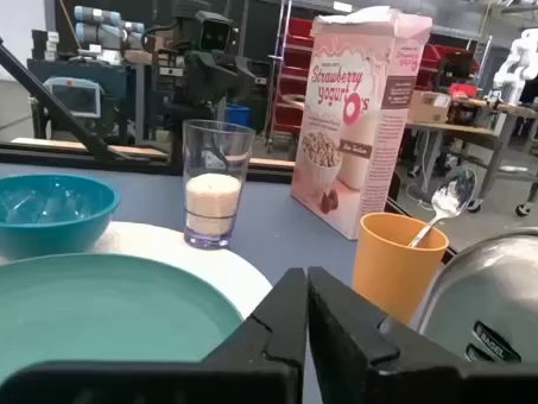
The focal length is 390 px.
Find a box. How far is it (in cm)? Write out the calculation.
Pixel: (429, 102)
Edges: (428, 121), (430, 92)
Apparent size = √((430 − 428)² + (121 − 92)²) = 29 px
Real size ≈ 23.4 cm
Distance = focal length × real size / apparent size = 390 × 23.4 / 29 = 314.7 cm
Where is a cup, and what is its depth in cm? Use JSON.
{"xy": [219, 141], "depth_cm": 41.7}
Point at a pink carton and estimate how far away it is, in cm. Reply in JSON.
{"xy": [372, 40], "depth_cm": 49.0}
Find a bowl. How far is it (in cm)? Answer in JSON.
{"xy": [33, 215], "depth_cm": 43.5}
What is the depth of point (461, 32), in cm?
482.6
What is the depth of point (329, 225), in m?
0.600
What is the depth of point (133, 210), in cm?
54.6
